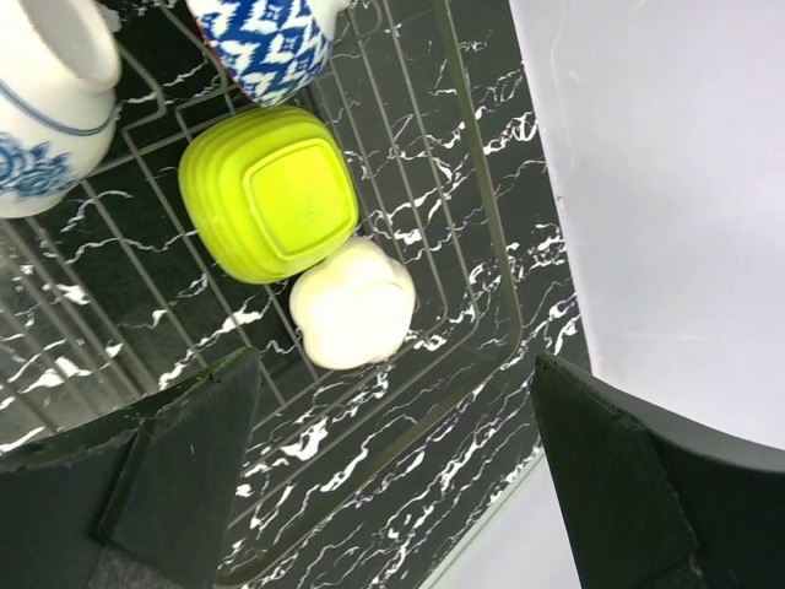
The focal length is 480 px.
Q: The lime green bowl at (265, 180) is on the left or the right of the end effector?
A: left
Q: Quick one: fingertip distance to the white bowl at (61, 74)? Use centimeters. No need to be exact. Just the number.
A: 16
